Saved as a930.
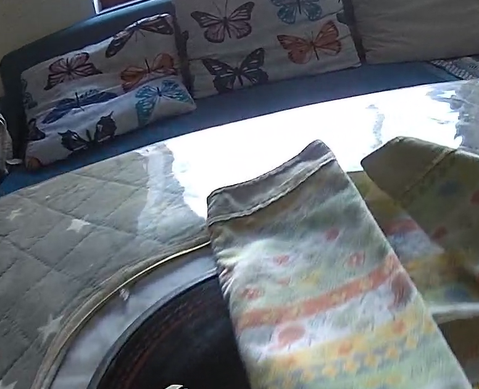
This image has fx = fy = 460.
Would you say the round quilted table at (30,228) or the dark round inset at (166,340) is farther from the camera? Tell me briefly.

My answer is the round quilted table.

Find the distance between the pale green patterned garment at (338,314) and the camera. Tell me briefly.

I'd say 21.4 cm.

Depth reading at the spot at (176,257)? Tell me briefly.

Close to 31.6 cm.

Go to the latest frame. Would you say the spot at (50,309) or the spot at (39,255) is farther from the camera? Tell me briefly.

The more distant is the spot at (39,255).

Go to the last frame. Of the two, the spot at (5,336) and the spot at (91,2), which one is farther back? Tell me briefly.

I think the spot at (91,2).

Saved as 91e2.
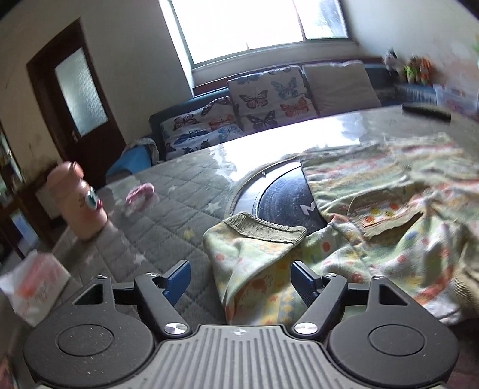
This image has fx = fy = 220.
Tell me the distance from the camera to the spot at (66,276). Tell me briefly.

That's 26.8 cm.

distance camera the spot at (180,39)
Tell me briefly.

202.3 cm or so.

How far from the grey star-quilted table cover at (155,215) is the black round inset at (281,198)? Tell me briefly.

Estimated: 21.1 cm.

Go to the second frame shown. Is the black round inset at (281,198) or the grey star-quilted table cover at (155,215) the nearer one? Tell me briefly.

It looks like the black round inset is nearer.

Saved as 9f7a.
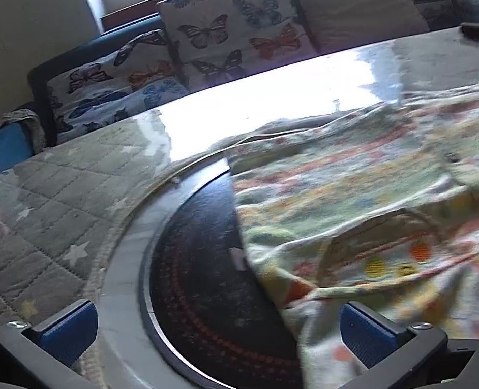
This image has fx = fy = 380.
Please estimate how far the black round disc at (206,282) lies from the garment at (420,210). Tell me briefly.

I'd say 13.7 cm.

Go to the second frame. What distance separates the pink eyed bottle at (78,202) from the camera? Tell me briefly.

Maybe 33.5 cm.

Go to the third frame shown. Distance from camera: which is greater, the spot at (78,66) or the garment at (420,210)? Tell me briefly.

The spot at (78,66), by depth.

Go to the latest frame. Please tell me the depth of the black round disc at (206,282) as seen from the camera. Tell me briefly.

About 22.3 cm.

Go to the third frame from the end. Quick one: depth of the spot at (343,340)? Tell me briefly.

Maybe 20.0 cm.

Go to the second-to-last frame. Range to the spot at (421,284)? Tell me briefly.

13.3 cm.

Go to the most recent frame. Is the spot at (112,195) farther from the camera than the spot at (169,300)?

Yes

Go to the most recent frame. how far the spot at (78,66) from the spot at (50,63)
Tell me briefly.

Roughly 15.4 cm in a straight line.

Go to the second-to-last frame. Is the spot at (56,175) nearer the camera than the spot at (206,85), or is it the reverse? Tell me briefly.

The spot at (56,175) sits closer.

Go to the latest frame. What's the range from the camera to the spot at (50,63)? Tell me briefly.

Roughly 160.7 cm from the viewpoint.

